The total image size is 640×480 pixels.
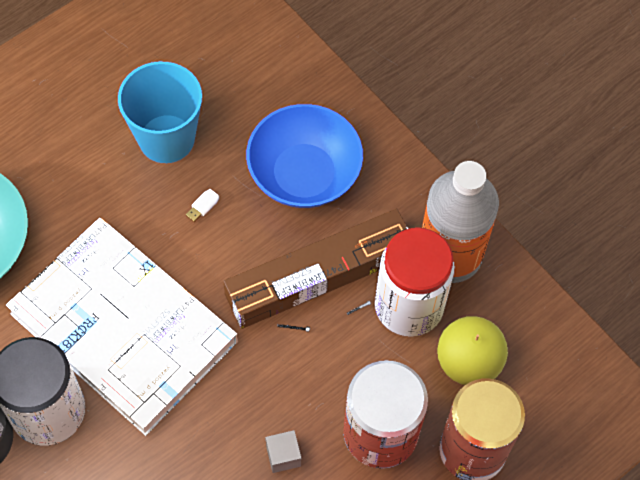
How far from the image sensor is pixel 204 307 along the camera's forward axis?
136.5 cm

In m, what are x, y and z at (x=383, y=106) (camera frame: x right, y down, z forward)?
(0.070, -0.148, 1.499)

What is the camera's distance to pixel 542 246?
2284mm

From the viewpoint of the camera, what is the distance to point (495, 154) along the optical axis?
7.738 ft

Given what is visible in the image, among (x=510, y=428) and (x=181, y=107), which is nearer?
(x=510, y=428)

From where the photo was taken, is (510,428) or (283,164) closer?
(510,428)

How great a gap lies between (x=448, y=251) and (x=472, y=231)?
0.105 ft

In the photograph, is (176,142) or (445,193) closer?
(445,193)

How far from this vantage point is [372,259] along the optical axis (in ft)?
4.52

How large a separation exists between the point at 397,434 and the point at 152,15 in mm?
598

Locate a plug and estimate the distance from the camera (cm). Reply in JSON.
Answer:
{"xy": [202, 205], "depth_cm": 143.2}

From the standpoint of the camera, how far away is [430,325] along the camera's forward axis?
1364 millimetres

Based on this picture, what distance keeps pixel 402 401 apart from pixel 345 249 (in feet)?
0.68

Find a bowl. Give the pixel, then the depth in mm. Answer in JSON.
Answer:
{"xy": [304, 155], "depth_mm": 1466}

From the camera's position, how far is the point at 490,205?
51.13 inches

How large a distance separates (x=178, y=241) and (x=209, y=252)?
1.39 inches

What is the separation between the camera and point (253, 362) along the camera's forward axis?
136.7cm

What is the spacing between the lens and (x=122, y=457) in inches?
52.02

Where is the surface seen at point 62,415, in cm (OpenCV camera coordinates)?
(-24.2, 16.5, 127.0)
